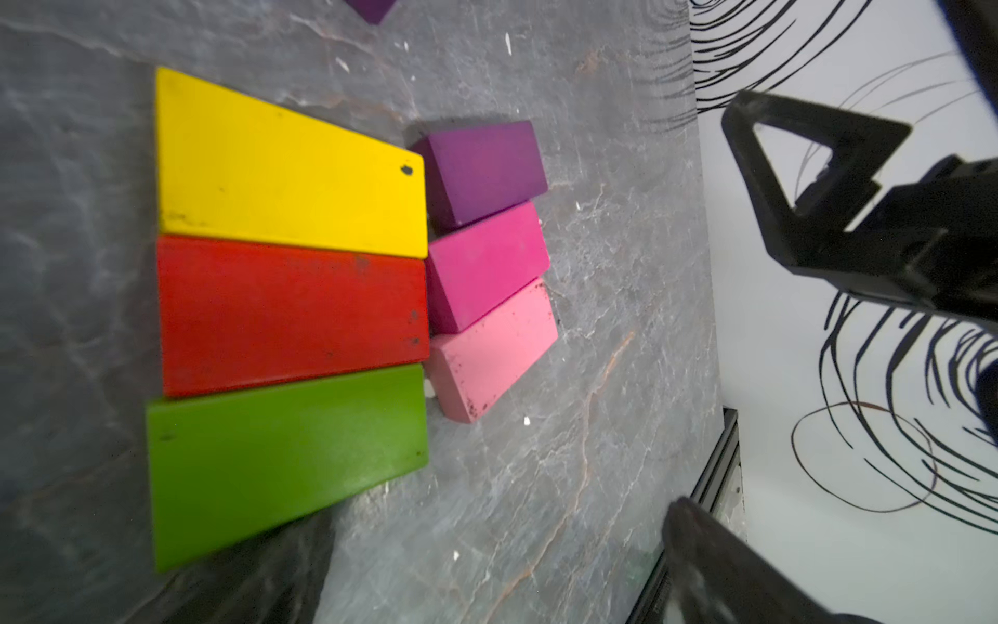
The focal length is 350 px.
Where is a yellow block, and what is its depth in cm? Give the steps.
Location: (265, 174)
Opposite edges: (284, 243), (296, 113)
Size in pixels = √((296 - 284)² + (243 - 113)²) = 131 px
Physical size ≈ 3.0 cm
Depth = focal length × physical size / size in pixels = 350 × 3.0 / 131 = 8.0 cm
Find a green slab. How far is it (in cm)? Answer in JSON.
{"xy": [258, 456], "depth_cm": 7.5}
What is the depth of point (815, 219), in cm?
16.8
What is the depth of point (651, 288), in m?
0.280
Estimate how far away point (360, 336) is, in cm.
9.3
